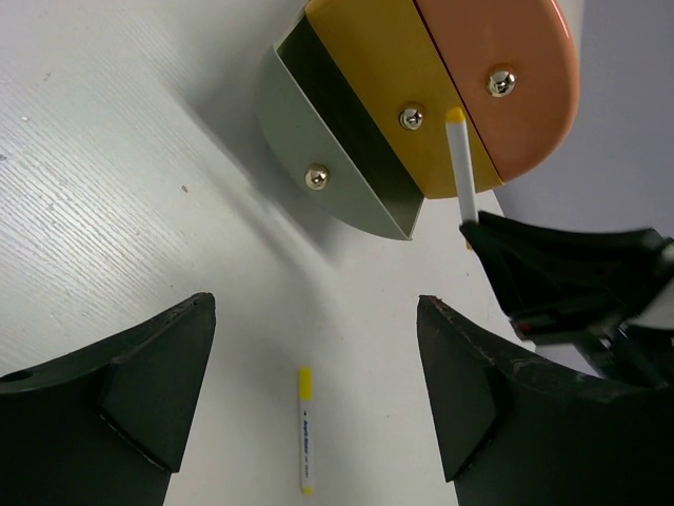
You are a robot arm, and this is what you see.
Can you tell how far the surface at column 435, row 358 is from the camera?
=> 0.123 meters
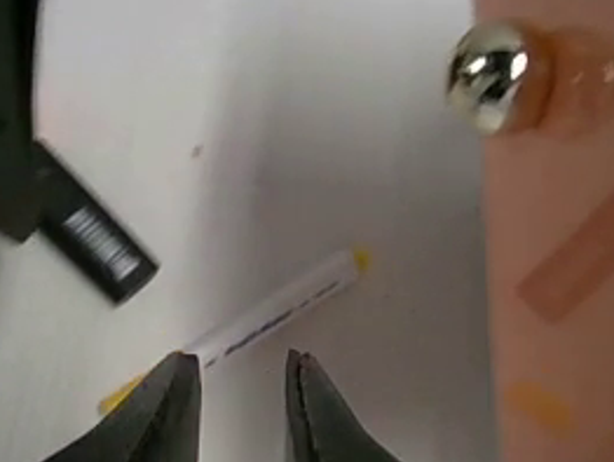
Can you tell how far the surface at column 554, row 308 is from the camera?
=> 0.171 meters
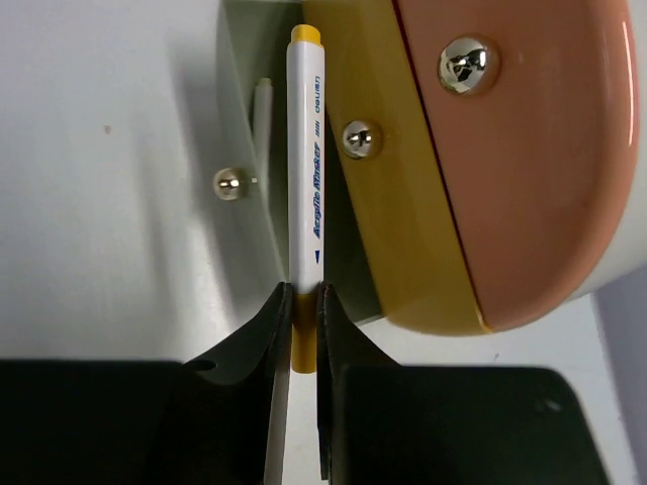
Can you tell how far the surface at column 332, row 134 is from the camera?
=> 0.253 meters
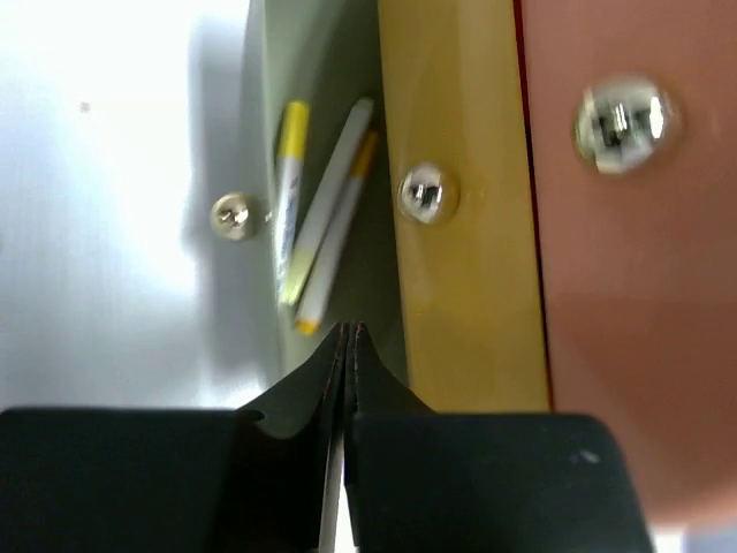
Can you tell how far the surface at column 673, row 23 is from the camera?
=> 0.095 meters
